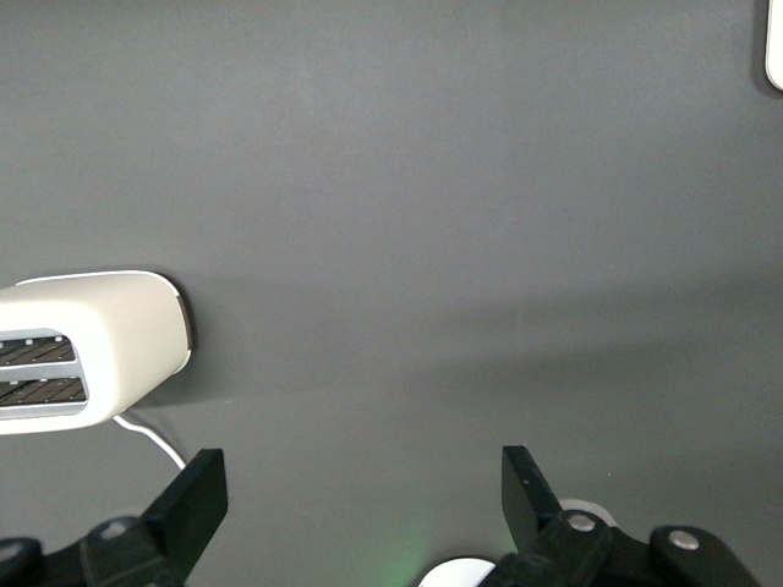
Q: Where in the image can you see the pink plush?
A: No pink plush in view, so I can't say.
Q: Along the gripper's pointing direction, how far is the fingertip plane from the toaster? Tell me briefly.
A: Approx. 27.4 cm.
